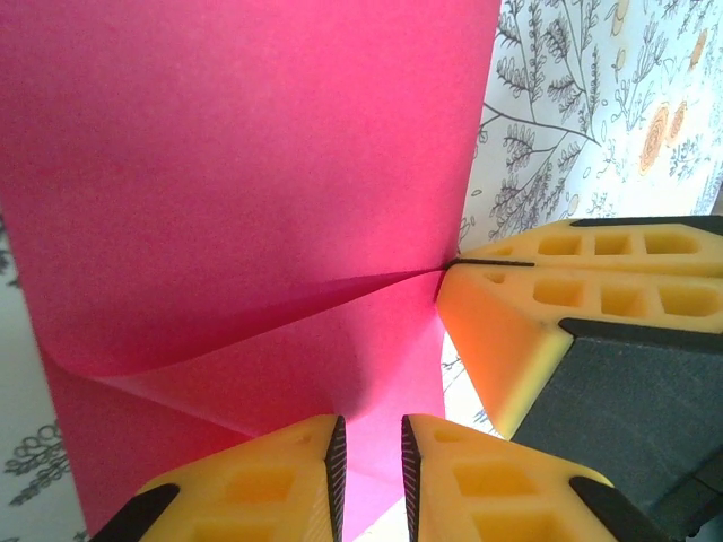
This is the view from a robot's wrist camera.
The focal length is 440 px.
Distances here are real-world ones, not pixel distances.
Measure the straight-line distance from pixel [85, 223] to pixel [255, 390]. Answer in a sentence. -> I get 43 millimetres.
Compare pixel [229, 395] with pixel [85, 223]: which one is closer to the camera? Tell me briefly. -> Going with pixel [85, 223].
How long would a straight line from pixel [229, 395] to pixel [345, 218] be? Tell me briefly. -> Roughly 39 millimetres in a straight line.
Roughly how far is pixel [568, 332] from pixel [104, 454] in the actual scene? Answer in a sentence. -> My estimate is 82 millimetres.
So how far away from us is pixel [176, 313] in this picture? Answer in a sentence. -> Its depth is about 68 millimetres.
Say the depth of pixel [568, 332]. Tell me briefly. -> Maybe 83 millimetres.
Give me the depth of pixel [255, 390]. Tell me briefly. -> Roughly 83 millimetres from the viewpoint.
